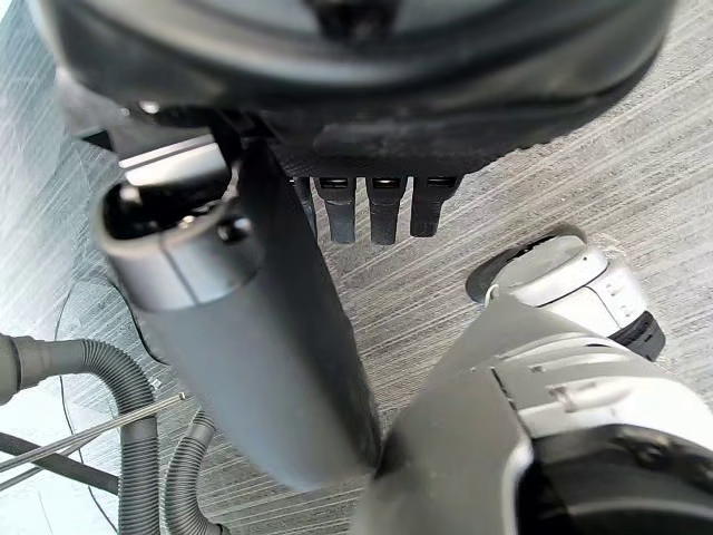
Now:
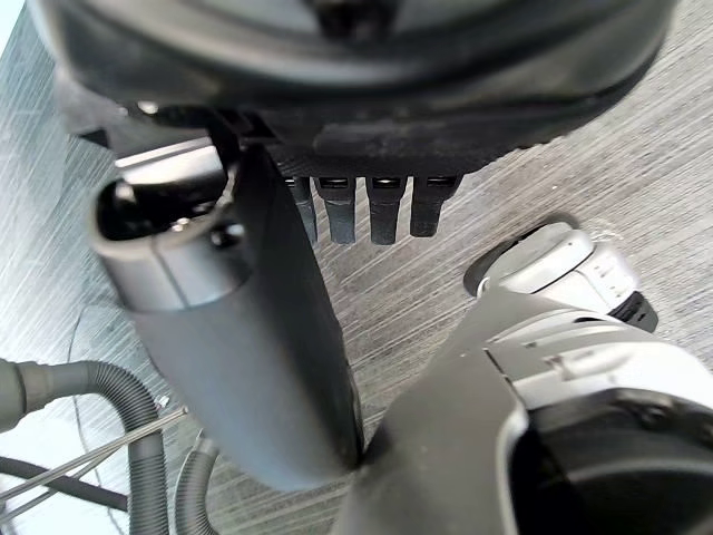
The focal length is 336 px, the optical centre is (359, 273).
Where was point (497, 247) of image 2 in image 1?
[502, 254]
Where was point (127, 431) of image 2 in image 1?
[121, 413]
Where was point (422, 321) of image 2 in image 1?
[421, 322]
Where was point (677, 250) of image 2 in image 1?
[679, 270]
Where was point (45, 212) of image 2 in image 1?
[39, 183]
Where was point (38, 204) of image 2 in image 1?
[32, 174]
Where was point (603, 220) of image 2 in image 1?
[608, 235]
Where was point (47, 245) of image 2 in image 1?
[39, 217]
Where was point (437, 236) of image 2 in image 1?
[441, 239]
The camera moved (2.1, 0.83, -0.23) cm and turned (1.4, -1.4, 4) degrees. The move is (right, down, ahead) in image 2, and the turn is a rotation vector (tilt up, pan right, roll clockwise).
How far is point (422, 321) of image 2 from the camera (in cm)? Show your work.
Match in image 1: (421, 322)
Lens distortion: small
Corrected for the turn = (421, 322) rotated by (-1.4, 1.4, -4) degrees = (433, 326)
Disparity in x = 433 - 422 = 11 px
Pixels from centre = 433 - 359 = 74 px
Depth = (focal length * move right - pixels from centre * move ahead) / disparity = (336 * 2.1 - 74 * (-0.23)) / 11 = (705.6 - (-17.02)) / 11 = 722.62 / 11 = 65.7 cm
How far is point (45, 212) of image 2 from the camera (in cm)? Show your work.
Match in image 1: (39, 183)
Lens distortion: small
Corrected for the turn = (39, 183) rotated by (-1.4, 1.4, -4) degrees = (51, 215)
Disparity in x = 51 - 45 = 6 px, too small to triangulate
Depth by eye ≈ 112.1 cm
